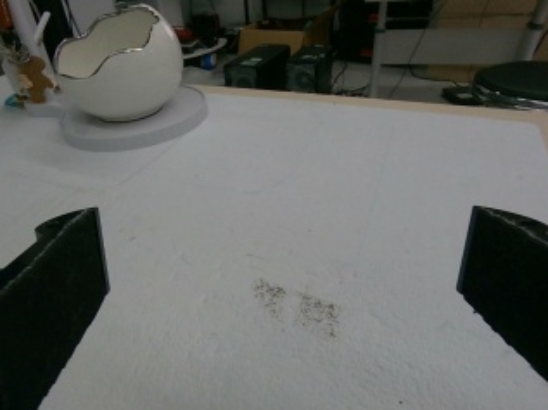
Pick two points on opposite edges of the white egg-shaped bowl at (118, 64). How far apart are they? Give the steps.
Real size ≈ 12.3 cm
Opposite edges: (61, 85), (180, 48)
Size in pixels = sqrt((180 - 61)^2 + (85 - 48)^2) = 125 px
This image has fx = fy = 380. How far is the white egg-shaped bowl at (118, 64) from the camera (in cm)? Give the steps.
Depth = focal length * real size / size in pixels = 380 * 12.3 / 125 = 37.4 cm
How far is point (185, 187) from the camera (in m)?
0.313
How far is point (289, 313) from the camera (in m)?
0.202
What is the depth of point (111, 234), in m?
0.270
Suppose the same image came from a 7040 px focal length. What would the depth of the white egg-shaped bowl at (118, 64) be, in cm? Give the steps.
Depth = focal length * real size / size in pixels = 7040 * 12.3 / 125 = 692.7 cm
